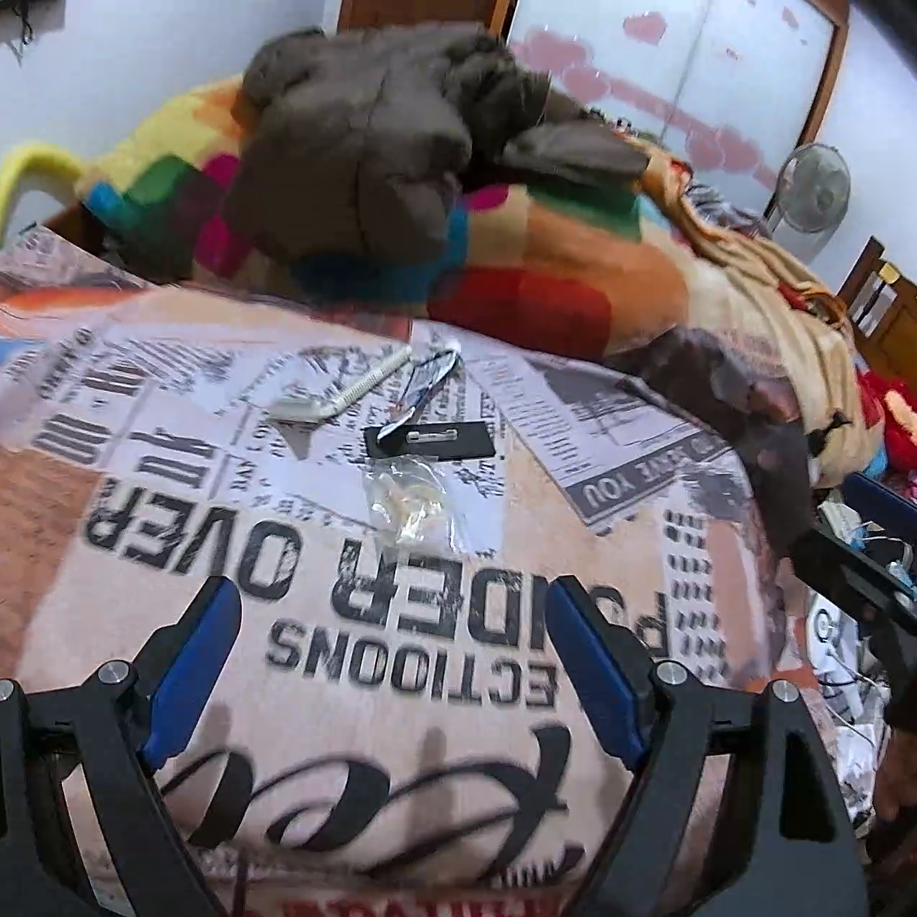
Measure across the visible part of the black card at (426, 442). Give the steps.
Actual span ≈ 7.5 cm
Opposite edges: (366, 444), (491, 440)
Span in the image = √((491 - 366)² + (444 - 440)²) = 125 px
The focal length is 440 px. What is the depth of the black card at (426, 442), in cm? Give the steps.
Depth = focal length · actual span / span in the image = 440 · 7.5 / 125 = 26.4 cm
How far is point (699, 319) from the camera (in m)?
0.35
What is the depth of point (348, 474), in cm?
23.5
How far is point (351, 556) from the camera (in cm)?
20.8
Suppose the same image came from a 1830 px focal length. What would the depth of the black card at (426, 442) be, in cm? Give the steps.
Depth = focal length · actual span / span in the image = 1830 · 7.5 / 125 = 109.8 cm
